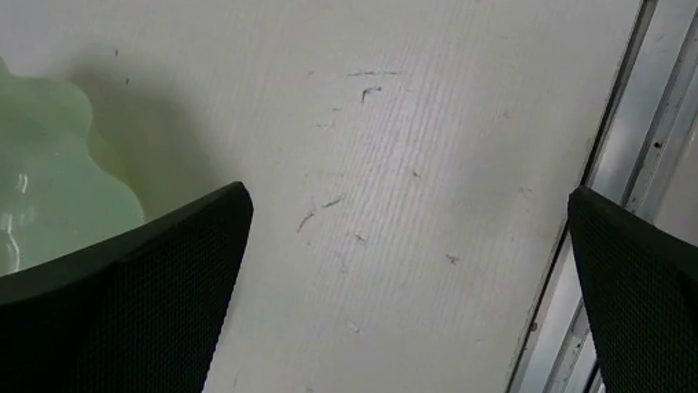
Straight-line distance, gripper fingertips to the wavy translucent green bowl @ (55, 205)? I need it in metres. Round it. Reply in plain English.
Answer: About 0.26 metres.
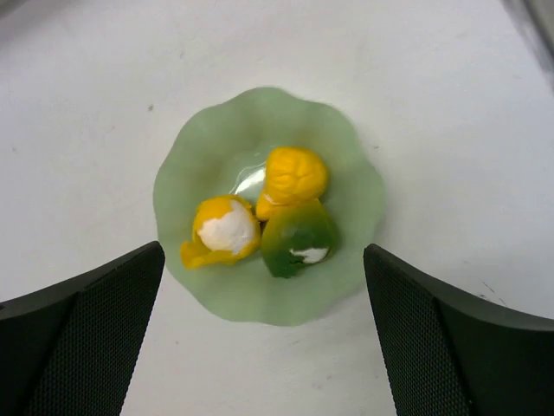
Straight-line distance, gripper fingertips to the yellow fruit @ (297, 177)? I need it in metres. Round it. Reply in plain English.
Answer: About 0.18 metres.
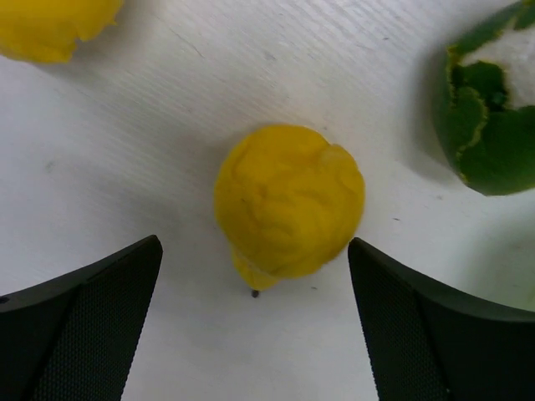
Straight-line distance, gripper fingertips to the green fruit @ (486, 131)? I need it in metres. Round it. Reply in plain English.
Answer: About 0.10 metres.
